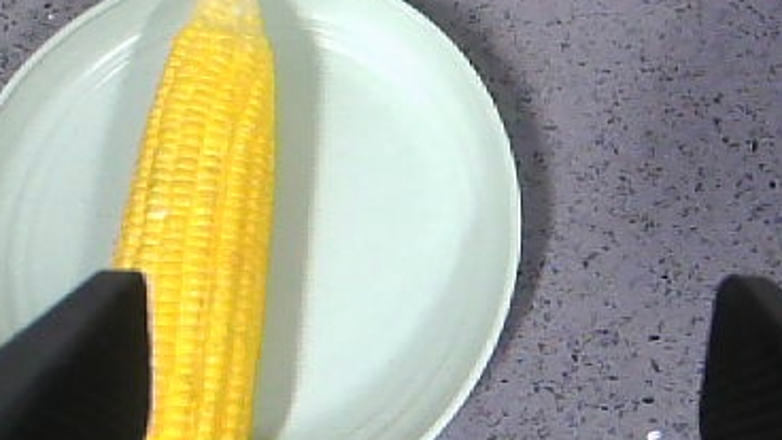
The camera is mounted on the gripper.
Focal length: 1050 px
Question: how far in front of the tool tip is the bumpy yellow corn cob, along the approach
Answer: Roughly 189 millimeters ahead of the tips.

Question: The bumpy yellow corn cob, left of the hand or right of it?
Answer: From what I can see, left.

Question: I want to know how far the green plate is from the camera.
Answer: That's 360 millimeters.

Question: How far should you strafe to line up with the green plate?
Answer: 9 millimeters to the left to line up with the green plate.

